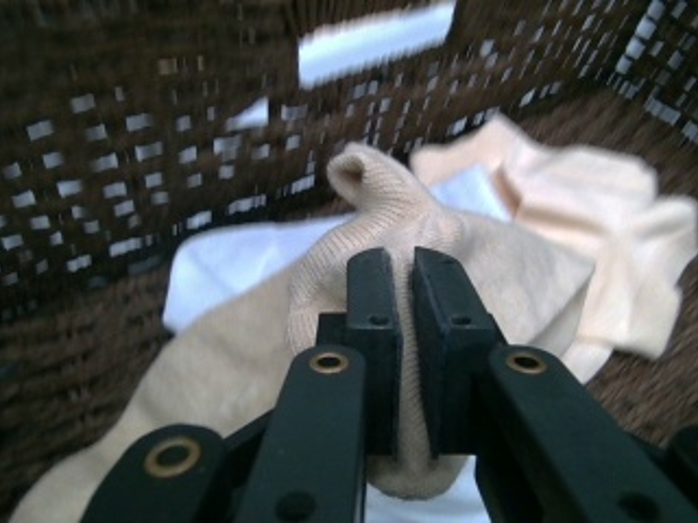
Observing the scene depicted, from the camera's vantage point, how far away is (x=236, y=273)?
0.607 ft

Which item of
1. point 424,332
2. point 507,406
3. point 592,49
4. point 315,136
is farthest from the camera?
point 592,49

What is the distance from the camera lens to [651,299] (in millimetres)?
198

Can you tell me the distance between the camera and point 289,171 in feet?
0.690

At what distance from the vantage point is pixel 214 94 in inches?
6.53

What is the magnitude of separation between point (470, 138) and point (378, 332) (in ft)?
0.639

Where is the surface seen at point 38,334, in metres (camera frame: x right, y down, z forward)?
(-0.120, 0.028, 0.182)

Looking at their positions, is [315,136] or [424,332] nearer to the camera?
[424,332]

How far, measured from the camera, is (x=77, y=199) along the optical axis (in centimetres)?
16.7

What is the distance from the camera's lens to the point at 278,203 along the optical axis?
223 millimetres

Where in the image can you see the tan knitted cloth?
[413,225]

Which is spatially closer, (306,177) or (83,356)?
(83,356)

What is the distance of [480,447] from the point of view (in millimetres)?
78

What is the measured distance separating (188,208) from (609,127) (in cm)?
24.2

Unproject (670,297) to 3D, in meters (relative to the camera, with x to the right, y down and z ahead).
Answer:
(0.135, 0.015, 0.197)

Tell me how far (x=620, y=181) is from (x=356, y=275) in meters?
0.188

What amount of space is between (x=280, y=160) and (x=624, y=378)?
169 mm

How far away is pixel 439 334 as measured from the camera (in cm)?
8.0
